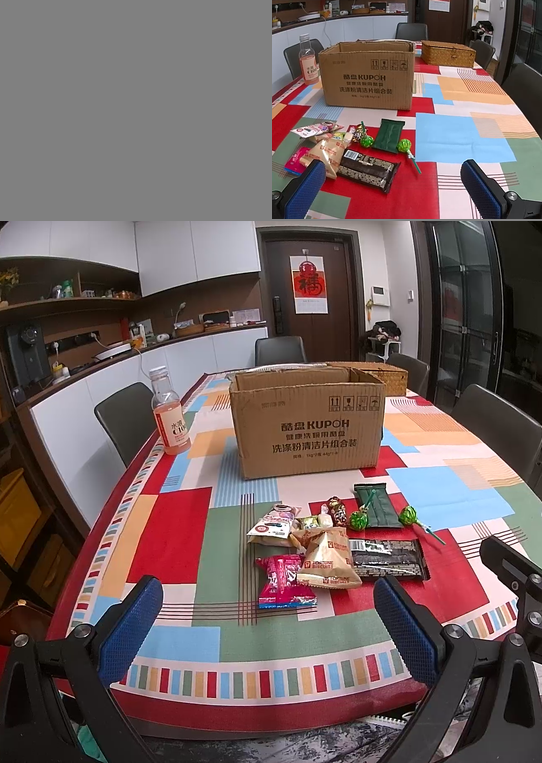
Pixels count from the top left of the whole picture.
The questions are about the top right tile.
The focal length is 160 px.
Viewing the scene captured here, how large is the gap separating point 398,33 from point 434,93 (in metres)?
1.544

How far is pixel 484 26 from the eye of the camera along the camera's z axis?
1952 millimetres

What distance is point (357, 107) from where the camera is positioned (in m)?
0.416

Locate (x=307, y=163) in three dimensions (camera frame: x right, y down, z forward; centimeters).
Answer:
(-15.5, 8.7, 21.3)

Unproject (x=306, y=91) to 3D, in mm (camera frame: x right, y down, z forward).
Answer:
(-344, -62, 486)

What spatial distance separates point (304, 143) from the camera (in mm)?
292

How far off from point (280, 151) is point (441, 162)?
0.328 metres

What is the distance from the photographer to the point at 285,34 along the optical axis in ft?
3.004

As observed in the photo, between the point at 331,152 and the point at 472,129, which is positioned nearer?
the point at 331,152

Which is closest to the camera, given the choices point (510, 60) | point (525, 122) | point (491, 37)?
point (525, 122)

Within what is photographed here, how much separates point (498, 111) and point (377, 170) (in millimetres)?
387

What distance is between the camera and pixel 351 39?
2057 mm

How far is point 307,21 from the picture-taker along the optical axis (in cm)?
118.0

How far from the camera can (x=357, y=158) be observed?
0.849 feet

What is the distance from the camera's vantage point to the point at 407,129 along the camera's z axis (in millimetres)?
353

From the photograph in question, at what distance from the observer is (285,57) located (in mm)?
764

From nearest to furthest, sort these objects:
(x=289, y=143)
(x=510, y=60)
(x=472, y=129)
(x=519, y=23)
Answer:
(x=289, y=143) → (x=472, y=129) → (x=519, y=23) → (x=510, y=60)

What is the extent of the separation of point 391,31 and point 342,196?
2143 millimetres

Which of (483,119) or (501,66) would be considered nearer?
(483,119)

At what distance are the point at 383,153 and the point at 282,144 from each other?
228 mm

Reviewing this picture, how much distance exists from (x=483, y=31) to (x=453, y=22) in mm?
575

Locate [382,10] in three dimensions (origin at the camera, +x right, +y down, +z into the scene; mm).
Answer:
(-320, -1379, 1962)
